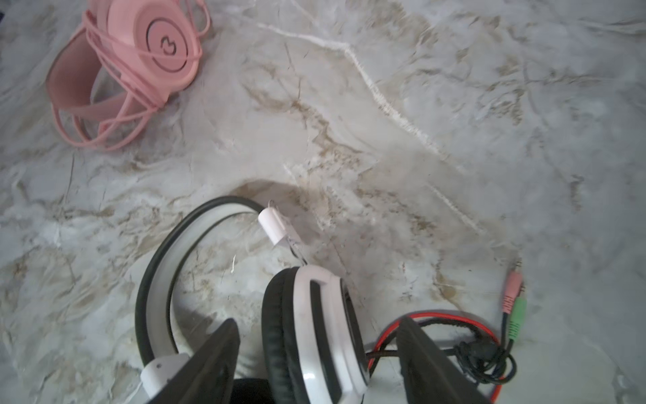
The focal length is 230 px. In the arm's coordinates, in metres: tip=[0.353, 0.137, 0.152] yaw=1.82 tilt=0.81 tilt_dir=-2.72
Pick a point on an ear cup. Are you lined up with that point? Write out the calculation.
Ear cup: at (279, 333)
Where the gripper would land if lowered straight down: (329, 313)
Gap right in the picture ≈ -0.028 m
Gap up in the picture ≈ -0.008 m
Picture right, in the arm's axes = (cos(yaw), sin(yaw)) = (cos(1.82), sin(1.82)) = (-0.247, 0.969)
Picture up, in the arm's axes = (-sin(yaw), cos(yaw)) = (-0.969, -0.247)
Move = gap right × picture right + gap up × picture up = -0.028 × (-0.247, 0.969) + (-0.008) × (-0.969, -0.247) = (0.015, -0.025) m
Target = tip + move = (0.353, 0.137) + (0.015, -0.025) = (0.368, 0.112) m
Length of the move = √(0.015² + (-0.025)²) = 0.029 m
Lined up (within 0.02 m)? 0.029 ≥ 0.02, so no
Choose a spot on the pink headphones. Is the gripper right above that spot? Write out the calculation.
Pink headphones: at (133, 37)
Where the gripper would land if lowered straight down: (329, 313)
Gap right in the picture ≈ -0.204 m
Gap up in the picture ≈ 0.251 m
Picture right, in the arm's axes = (cos(yaw), sin(yaw)) = (cos(1.82), sin(1.82)) = (-0.247, 0.969)
Picture up, in the arm's axes = (-sin(yaw), cos(yaw)) = (-0.969, -0.247)
Move = gap right × picture right + gap up × picture up = -0.204 × (-0.247, 0.969) + 0.251 × (-0.969, -0.247) = (-0.193, -0.260) m
Target = tip + move = (0.353, 0.137) + (-0.193, -0.260) = (0.160, -0.123) m
Length of the move = √((-0.193)² + (-0.260)²) = 0.324 m
Lined up (within 0.02 m)? 0.324 ≥ 0.02, so no
